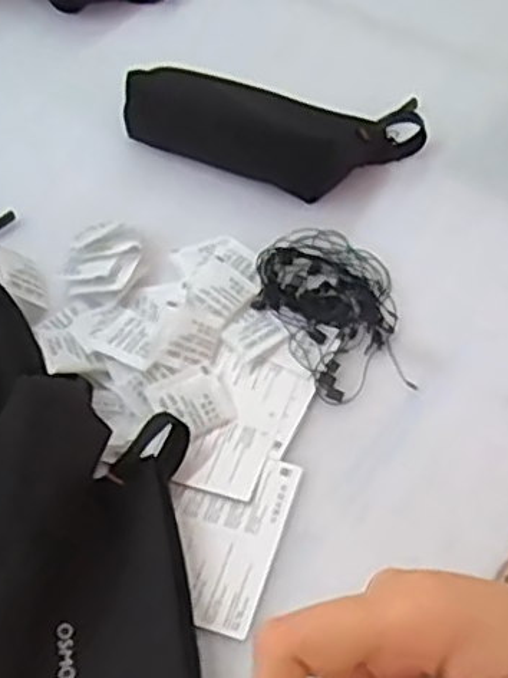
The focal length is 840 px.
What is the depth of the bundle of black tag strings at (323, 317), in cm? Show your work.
Endpoints: (302, 229), (344, 404)
True size ≈ 11.4 cm
Apparent size = √((344 − 302)² + (404 − 229)²) = 180 px
Depth = focal length × true size ÷ apparent size = 840 × 11.4 ÷ 180 = 53.2 cm
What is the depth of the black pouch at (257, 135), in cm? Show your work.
Endpoints: (123, 104), (425, 144)
True size ≈ 21.9 cm
Apparent size = √((425 − 123)² + (144 − 104)²) = 305 px
Depth = focal length × true size ÷ apparent size = 840 × 21.9 ÷ 305 = 60.3 cm
